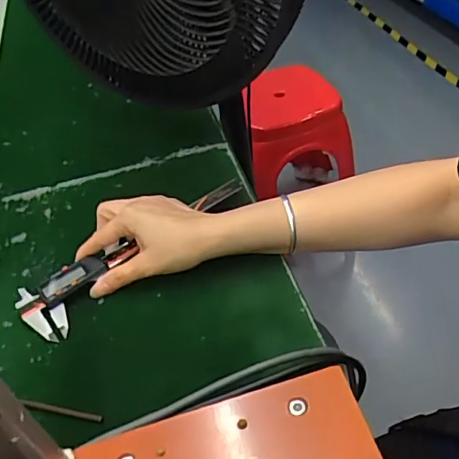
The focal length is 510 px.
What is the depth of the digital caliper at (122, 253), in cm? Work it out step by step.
Edge pixels: (14, 303), (242, 186)
Real size ~ 24.2 cm
Size in the image = sqrt((242 - 14)**2 + (303 - 186)**2) = 256 px
Distance from the camera = focal length * real size / size in the image = 510 * 24.2 / 256 = 48.2 cm
